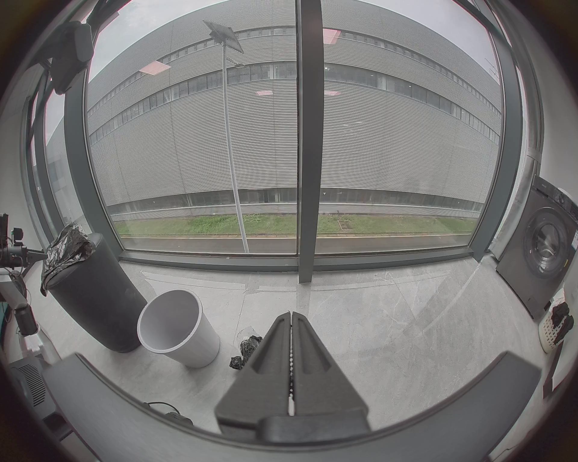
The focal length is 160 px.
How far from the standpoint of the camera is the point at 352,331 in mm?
534

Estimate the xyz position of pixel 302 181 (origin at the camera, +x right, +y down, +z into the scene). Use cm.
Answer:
(4.6, -17.2, 50.8)

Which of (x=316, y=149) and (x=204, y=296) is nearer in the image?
(x=316, y=149)

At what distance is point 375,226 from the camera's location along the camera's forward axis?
2.651 feet

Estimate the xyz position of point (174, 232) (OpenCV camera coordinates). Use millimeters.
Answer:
(-701, -4, 821)

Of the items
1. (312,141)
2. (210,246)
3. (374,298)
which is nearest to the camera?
(312,141)

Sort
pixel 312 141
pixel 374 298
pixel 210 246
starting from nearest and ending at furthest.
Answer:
1. pixel 312 141
2. pixel 374 298
3. pixel 210 246

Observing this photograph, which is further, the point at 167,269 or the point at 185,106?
the point at 167,269

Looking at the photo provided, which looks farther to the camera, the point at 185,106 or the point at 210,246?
the point at 210,246

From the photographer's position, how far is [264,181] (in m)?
0.688

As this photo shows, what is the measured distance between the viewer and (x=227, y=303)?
0.649 meters

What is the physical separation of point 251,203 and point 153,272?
77.6 centimetres

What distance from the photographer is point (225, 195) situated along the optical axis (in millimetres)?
720

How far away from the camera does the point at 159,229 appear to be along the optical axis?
81.3 cm

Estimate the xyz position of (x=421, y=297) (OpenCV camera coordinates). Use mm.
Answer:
(671, 330, 610)

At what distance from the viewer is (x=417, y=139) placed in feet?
1.823

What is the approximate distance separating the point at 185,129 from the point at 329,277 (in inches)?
39.26

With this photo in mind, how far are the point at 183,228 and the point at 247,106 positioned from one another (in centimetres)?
73.1

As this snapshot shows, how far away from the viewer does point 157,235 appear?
0.834 m

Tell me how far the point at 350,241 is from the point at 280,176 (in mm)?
530

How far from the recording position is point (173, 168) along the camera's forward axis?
25.08 inches

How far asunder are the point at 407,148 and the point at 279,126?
2.015ft

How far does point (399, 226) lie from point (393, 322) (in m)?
0.542
